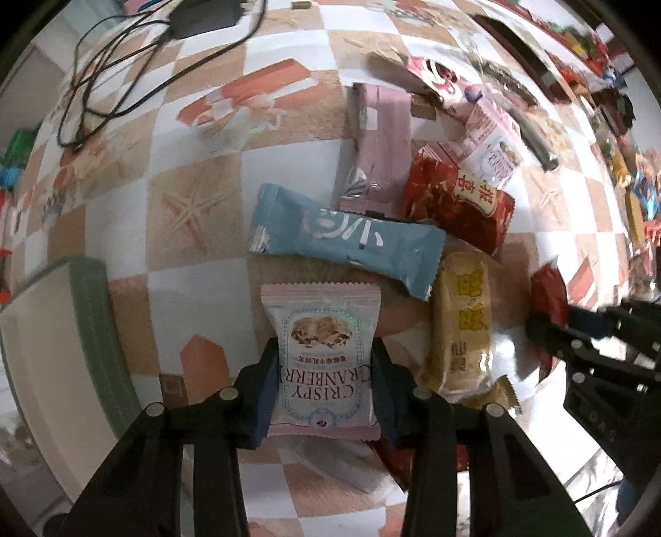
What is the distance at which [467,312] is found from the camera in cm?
11.7

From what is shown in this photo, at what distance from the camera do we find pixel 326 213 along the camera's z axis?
0.118m

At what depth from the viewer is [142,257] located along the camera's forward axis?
12.1 centimetres

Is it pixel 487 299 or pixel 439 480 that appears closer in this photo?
pixel 439 480

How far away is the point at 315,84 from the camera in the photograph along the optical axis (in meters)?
0.126

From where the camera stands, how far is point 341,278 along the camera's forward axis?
12.5cm

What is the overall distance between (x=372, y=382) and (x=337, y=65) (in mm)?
191

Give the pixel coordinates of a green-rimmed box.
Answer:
(89, 330)

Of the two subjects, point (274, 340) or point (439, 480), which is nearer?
point (439, 480)

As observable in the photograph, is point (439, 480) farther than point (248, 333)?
No

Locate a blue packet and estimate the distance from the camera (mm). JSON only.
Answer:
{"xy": [347, 239], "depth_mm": 116}

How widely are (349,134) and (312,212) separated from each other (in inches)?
2.14

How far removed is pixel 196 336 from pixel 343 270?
8.5 cm

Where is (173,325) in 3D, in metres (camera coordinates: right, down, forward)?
(-0.084, 0.024, 0.122)

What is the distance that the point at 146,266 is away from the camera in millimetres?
121

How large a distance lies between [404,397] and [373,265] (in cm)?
6.1

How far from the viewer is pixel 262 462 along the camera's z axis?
0.402 ft

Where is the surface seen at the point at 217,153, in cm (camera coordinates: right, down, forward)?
(-6.1, -7.3, 12.3)

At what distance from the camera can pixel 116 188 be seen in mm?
119
